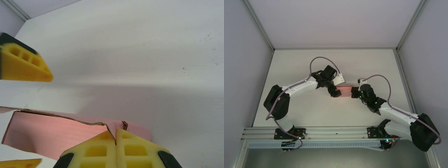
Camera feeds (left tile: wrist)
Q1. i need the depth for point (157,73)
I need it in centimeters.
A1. I'd estimate 23.1 centimeters.

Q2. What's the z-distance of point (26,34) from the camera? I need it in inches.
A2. Roughly 23.2 inches.

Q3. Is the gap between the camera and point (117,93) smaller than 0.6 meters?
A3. Yes

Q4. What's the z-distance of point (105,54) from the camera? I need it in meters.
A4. Roughly 0.307 meters from the viewpoint.

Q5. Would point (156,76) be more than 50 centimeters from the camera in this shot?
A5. No

